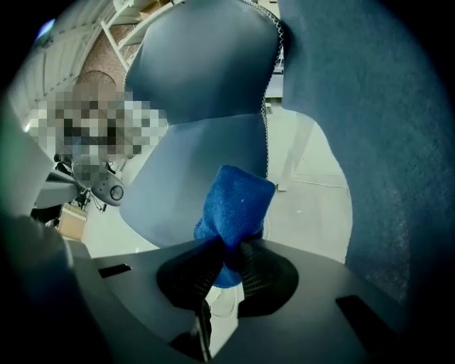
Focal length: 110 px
What's the depth to the bright blue cloth at 234,207, in centimeters? Digits only.
Answer: 10.7
closest to cam between the spot at 225,122 and the spot at 315,174?
Answer: spot at 225,122
In this image, which is closer: the spot at 186,136 or the spot at 250,214?
Answer: spot at 250,214
The spot at 283,207: how much farther than the spot at 138,177, in centimeters? Digits only.
Answer: 26.8
Estimate how far from the lens the spot at 297,202 is. I need it in centimeters. Digits only.
Answer: 53.8
